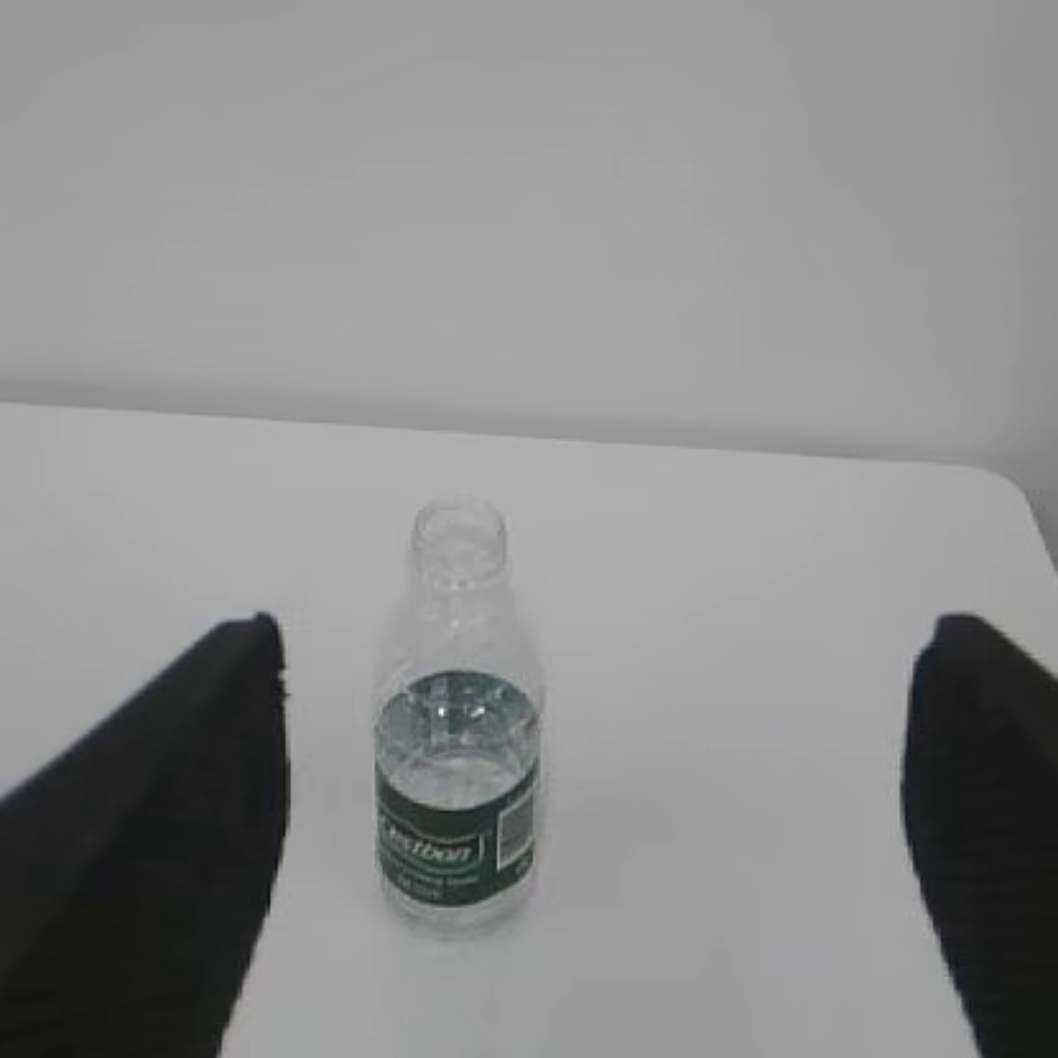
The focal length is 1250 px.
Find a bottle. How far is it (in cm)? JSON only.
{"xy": [457, 666], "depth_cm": 39.1}
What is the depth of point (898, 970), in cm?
44.6
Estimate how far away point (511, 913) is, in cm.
45.2
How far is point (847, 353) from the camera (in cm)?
69.3
